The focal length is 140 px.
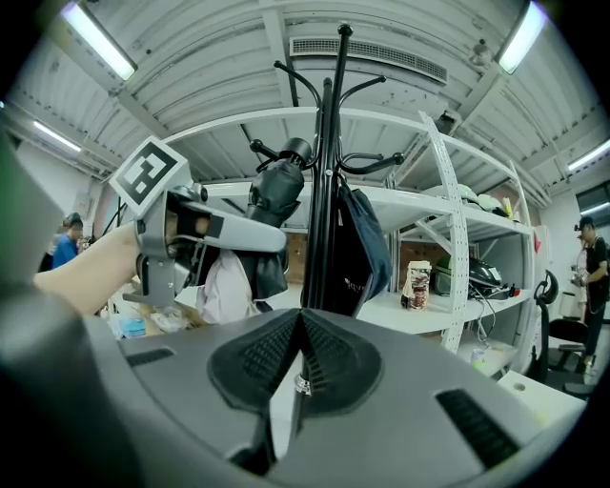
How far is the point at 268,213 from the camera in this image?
14.9 centimetres

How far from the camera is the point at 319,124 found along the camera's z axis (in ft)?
0.83

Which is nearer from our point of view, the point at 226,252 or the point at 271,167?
the point at 226,252

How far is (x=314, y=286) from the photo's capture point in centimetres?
20.7

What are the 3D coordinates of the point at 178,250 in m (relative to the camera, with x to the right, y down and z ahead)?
(-0.128, 0.010, 0.119)

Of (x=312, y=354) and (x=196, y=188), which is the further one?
(x=196, y=188)

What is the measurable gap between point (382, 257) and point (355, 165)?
3.037 feet

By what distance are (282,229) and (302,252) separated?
0.23 m

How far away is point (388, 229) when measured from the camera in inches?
33.09

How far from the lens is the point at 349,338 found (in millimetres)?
64

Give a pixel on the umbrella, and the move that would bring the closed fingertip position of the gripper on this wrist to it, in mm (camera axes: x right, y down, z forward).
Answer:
[273, 206], offset (-27, -89, 41)

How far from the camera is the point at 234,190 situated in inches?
18.53

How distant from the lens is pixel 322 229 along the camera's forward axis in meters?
0.22

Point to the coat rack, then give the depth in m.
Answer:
[324, 190], 0.223 m

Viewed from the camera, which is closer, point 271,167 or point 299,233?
point 271,167

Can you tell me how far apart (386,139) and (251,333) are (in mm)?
937

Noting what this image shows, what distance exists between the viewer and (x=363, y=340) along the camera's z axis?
60 millimetres

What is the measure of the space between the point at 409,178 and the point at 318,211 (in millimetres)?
1141

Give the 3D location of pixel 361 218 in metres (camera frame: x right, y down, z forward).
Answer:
(0.086, -0.033, 0.208)
